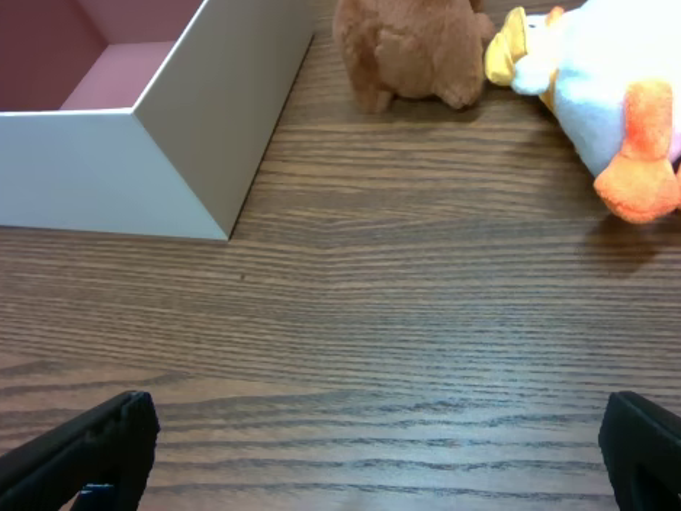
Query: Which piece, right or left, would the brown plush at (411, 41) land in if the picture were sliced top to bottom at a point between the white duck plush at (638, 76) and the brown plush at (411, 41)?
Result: left
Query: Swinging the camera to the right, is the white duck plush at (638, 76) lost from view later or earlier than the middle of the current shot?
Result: later
